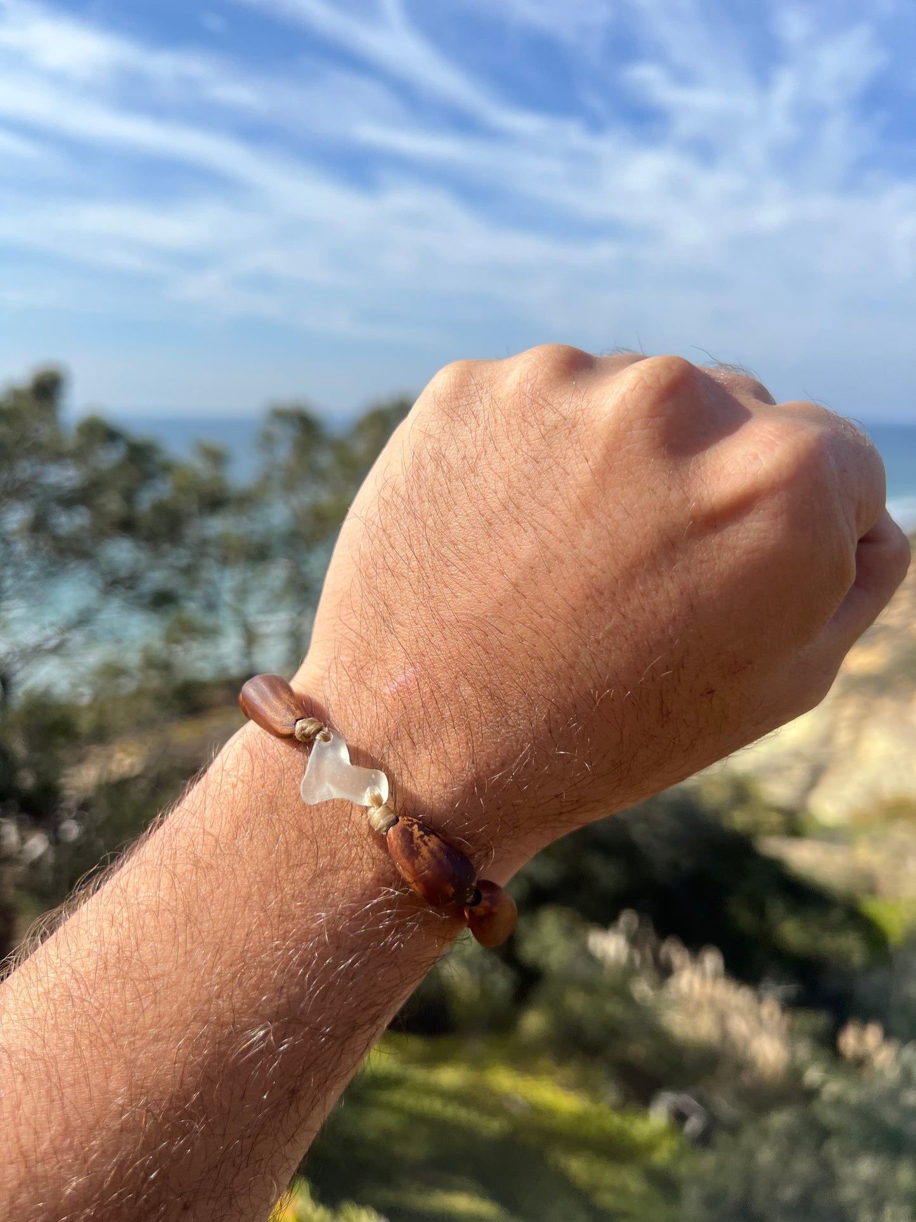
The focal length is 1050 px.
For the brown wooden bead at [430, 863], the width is 1 cm.
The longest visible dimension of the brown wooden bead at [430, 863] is 2 cm.
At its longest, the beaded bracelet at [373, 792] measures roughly 7 cm.
